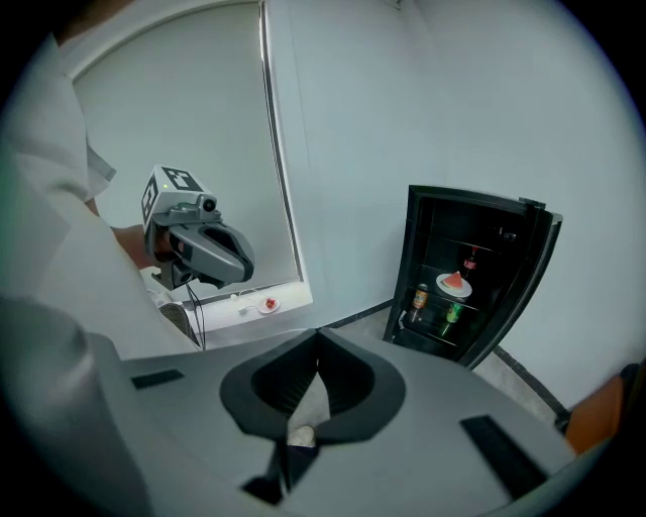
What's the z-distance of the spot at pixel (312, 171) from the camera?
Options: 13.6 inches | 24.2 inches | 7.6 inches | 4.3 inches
24.2 inches

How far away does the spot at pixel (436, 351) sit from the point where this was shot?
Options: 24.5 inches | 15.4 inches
24.5 inches

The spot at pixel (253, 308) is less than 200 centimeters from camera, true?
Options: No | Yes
Yes

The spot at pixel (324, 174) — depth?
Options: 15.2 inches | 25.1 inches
25.1 inches

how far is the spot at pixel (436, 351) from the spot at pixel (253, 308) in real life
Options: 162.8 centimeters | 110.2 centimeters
110.2 centimeters

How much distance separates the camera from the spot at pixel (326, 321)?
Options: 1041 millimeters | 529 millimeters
1041 millimeters

